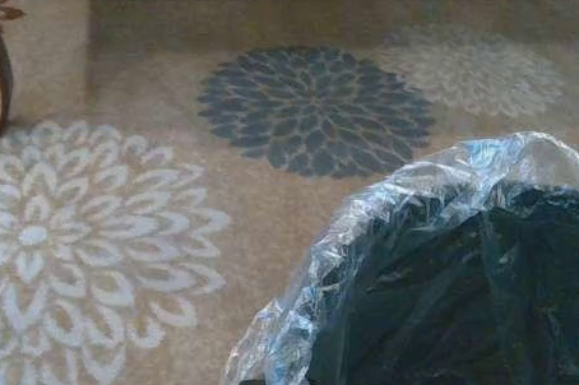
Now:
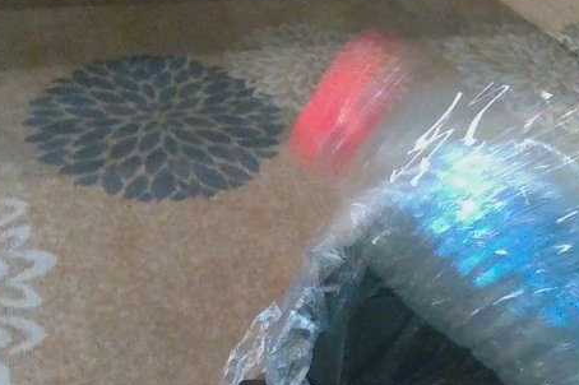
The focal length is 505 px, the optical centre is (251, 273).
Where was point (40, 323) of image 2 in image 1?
[218, 271]
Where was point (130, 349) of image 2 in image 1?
hidden
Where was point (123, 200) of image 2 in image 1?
[286, 173]
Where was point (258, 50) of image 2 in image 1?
[407, 47]
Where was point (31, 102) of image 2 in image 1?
[201, 82]
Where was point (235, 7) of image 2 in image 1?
[384, 5]
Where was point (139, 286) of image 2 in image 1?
[305, 250]
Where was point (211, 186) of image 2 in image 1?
[366, 168]
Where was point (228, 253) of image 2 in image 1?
hidden
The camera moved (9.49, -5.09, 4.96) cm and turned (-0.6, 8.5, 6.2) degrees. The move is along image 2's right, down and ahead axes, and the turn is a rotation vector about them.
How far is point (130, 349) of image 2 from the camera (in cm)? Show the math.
Same point in image 1: hidden, so can't triangulate
Depth ≈ 50.7 cm
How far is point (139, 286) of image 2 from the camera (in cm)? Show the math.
Same point in image 1: (305, 250)
Lens distortion: small
Without the rotation = (305, 250) rotated by (0.6, -8.5, -6.2) degrees = (227, 243)
Parallax in x = 227 − 139 = 88 px
Pixels from centre = 227 − 251 = -24 px
Depth = (focal length × move right − pixels from centre × move ahead) ÷ parallax = (505 × 9.49 − (-24) × 4.96) ÷ 88 = (4792.45 − (-119.04)) ÷ 88 = 4911.49 ÷ 88 = 55.8 cm
